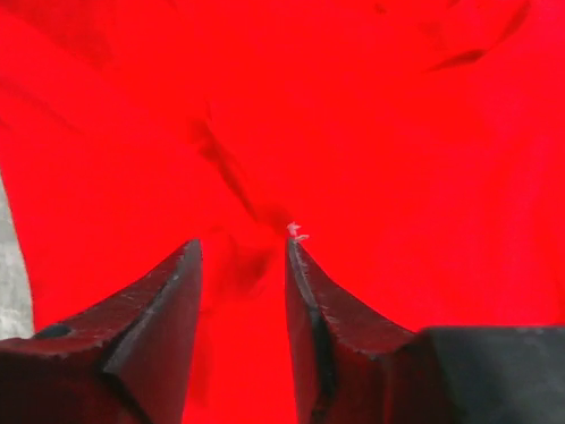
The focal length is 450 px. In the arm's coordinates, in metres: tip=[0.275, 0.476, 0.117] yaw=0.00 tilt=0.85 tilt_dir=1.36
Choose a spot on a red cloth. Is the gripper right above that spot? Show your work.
Red cloth: pixel (224, 85)
Spot straight below the gripper: (209, 222)
Error right in the picture ≈ 0.008 m
Error up in the picture ≈ 0.072 m
Picture right, in the arm's axes = (cos(yaw), sin(yaw)) = (cos(0.00), sin(0.00)) = (1.000, 0.000)
Picture up, in the arm's axes = (-sin(yaw), cos(yaw)) = (0.000, 1.000)
Move = error right × picture right + error up × picture up = 0.008 × (1.000, 0.000) + 0.072 × (0.000, 1.000) = (0.008, 0.072) m
Target = tip + move = (0.275, 0.476) + (0.008, 0.072) = (0.283, 0.548) m
Distance to move = √(0.008² + 0.072²) = 0.072 m
Lined up (within 0.02 m)? 0.072 ≥ 0.02, so no
